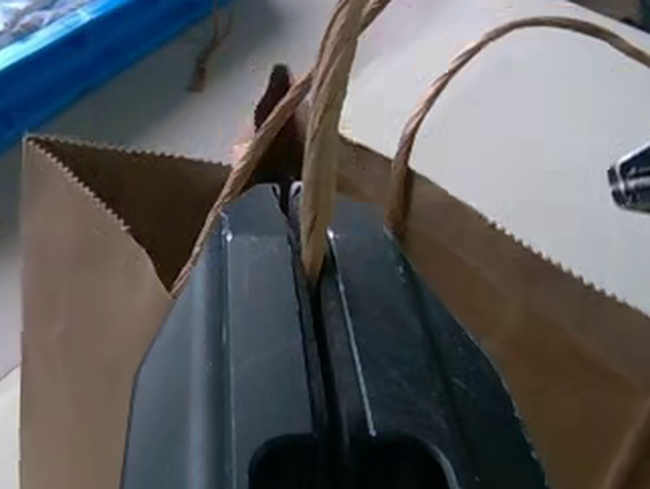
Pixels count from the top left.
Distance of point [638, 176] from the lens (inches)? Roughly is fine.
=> 6 in.
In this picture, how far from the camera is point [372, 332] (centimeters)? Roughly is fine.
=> 7 cm.
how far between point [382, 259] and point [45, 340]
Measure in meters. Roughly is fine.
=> 0.12 m.
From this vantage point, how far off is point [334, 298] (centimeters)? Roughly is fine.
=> 7 cm.
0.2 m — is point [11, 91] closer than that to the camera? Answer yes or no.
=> No.
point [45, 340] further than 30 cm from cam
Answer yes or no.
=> No.
